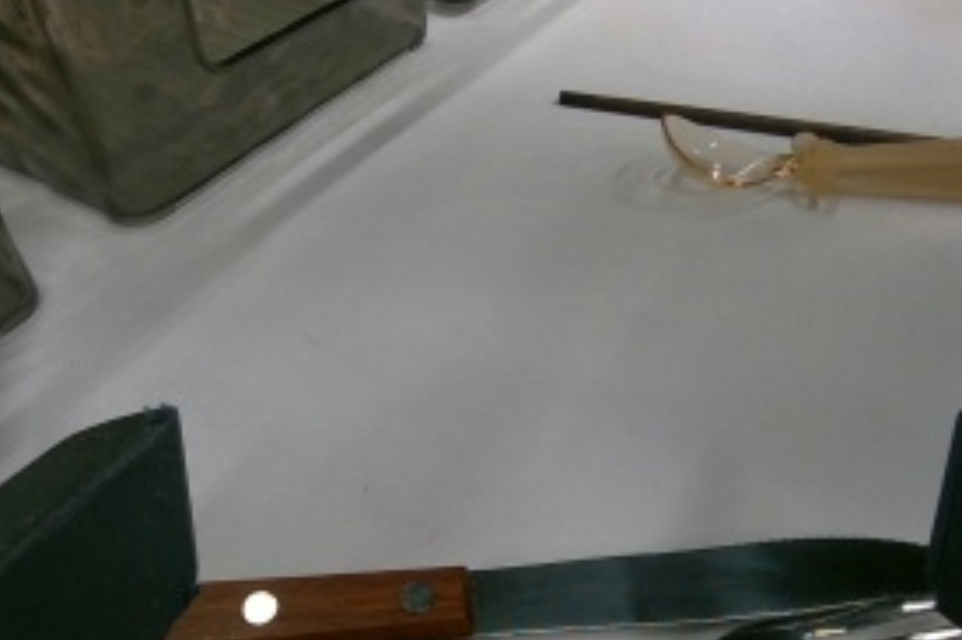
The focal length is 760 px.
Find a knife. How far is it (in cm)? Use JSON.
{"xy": [540, 592], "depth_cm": 14.2}
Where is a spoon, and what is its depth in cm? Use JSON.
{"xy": [872, 162], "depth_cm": 23.9}
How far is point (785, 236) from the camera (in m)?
0.23
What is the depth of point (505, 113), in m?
0.27
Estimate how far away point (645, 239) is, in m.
0.22
